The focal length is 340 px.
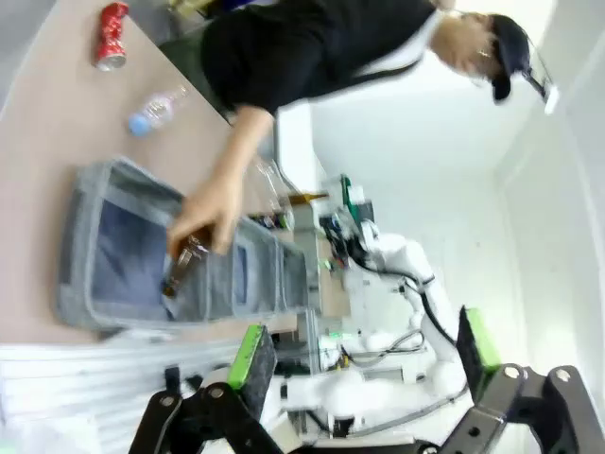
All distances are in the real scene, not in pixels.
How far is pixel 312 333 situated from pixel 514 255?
8.433ft

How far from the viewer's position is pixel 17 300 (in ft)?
1.00

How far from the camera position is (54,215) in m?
0.38

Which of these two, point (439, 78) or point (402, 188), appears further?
point (402, 188)

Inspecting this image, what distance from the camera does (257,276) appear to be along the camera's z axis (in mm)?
940

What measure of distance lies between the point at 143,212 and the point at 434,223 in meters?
3.60

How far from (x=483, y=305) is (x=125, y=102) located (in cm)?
371.6

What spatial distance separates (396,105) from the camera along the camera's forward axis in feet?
8.53

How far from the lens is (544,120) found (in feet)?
7.89

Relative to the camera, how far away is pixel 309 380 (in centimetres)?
105.9

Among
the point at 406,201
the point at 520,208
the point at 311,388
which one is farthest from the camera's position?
the point at 406,201

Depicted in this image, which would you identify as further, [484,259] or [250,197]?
[484,259]

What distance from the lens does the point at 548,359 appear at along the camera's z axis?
2583 mm

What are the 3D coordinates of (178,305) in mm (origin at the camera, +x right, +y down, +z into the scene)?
(-233, 137, 600)

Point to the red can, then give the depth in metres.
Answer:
[112,37], 0.440 metres

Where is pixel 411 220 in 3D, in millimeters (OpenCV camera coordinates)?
(1233, -131, 3791)

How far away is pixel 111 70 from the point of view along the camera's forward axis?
1.597 ft

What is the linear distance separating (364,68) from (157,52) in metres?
0.50
